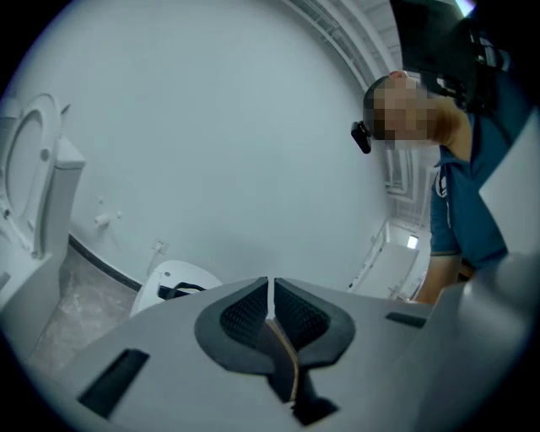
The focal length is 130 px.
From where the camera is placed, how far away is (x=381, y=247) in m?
2.38

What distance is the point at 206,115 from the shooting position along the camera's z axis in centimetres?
49.4

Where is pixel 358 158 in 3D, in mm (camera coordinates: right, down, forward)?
(891, -582, 1061)

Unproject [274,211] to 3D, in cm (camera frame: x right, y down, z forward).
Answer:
(3.4, -3.1, 82.6)

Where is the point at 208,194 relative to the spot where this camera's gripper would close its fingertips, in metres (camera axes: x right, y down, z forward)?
(-0.325, -0.166, 0.515)

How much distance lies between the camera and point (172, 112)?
1.375 ft

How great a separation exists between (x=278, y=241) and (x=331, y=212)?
56.1cm

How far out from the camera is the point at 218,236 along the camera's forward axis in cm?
71.1

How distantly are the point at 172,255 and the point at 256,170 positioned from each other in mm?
692

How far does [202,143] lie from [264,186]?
16.05 inches

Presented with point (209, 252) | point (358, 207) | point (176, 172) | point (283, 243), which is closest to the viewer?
point (176, 172)

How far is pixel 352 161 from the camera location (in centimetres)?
103.0

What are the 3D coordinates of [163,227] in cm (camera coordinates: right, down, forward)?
(-56.2, 6.0, 56.0)

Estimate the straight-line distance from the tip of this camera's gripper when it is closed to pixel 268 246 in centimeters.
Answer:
79.7

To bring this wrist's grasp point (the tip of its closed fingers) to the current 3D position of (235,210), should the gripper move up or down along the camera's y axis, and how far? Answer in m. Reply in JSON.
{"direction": "up", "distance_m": 0.085}

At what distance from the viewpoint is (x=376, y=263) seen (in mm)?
2283

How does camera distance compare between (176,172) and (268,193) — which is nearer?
(176,172)

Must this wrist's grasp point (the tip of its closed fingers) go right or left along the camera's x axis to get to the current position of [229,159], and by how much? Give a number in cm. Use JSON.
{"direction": "left", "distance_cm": 21.8}

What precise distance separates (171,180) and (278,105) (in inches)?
28.88

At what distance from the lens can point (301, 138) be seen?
0.75 meters

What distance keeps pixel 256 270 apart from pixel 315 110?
4.090 feet

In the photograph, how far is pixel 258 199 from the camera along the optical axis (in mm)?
755

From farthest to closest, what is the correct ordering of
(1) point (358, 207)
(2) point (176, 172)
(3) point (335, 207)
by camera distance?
(1) point (358, 207) → (3) point (335, 207) → (2) point (176, 172)

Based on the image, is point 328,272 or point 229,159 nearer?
point 229,159

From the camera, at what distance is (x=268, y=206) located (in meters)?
0.80

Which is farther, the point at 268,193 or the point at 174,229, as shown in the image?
the point at 268,193

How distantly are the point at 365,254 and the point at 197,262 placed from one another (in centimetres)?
242.0
